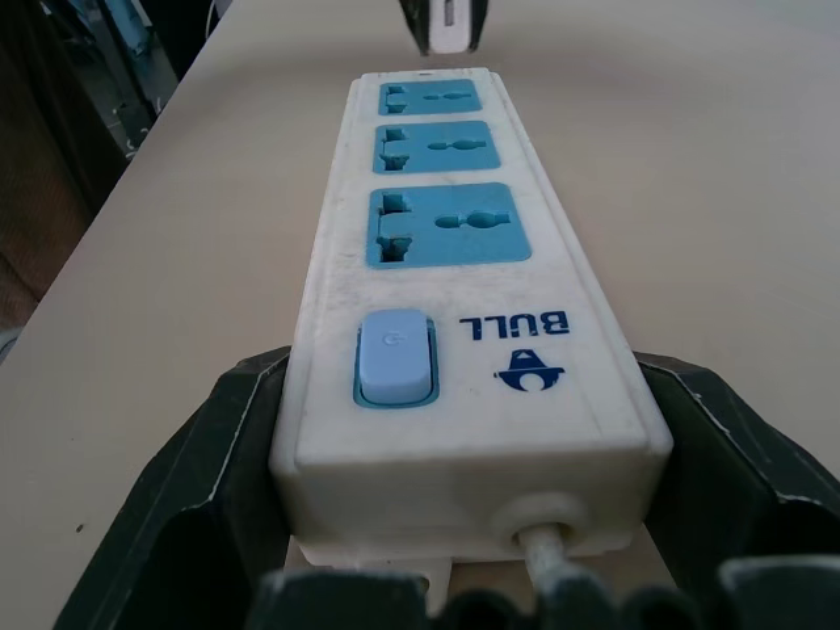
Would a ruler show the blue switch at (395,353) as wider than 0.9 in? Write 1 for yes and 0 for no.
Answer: 0
